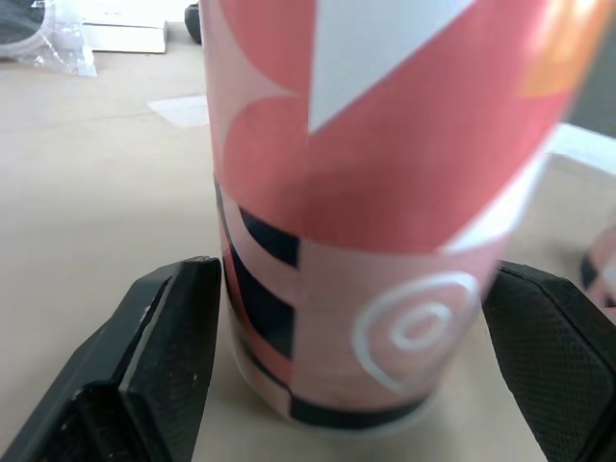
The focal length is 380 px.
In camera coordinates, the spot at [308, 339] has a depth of 7.0 cm.
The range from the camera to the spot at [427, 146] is 5.1 cm.
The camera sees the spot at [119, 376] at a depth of 5.6 cm.
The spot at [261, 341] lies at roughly 7.7 cm from the camera.
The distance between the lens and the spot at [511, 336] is 8.2 cm.
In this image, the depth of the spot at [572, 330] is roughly 6.6 cm.
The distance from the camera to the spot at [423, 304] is 6.4 cm.
